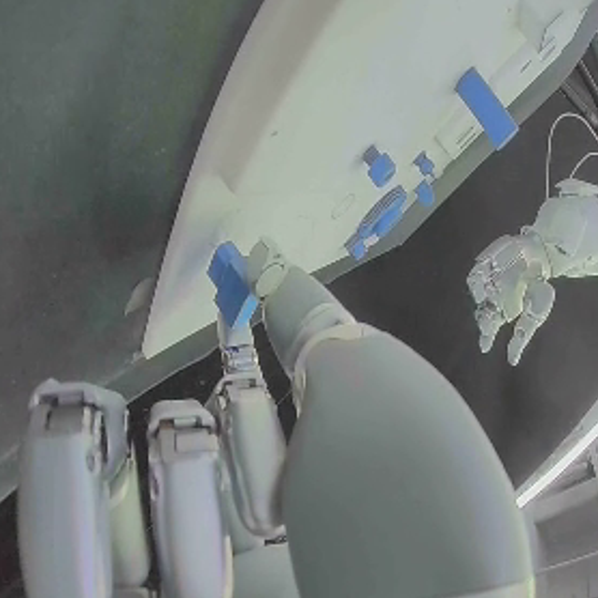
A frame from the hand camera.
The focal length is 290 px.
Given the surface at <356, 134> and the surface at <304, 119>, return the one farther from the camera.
The surface at <356, 134>.
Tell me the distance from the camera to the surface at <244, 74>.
~7.2 centimetres.
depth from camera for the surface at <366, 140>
~13.0 centimetres.
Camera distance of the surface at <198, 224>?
~11.1 centimetres.
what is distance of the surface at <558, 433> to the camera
~90.1 centimetres.
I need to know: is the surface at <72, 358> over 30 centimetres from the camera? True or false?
False.
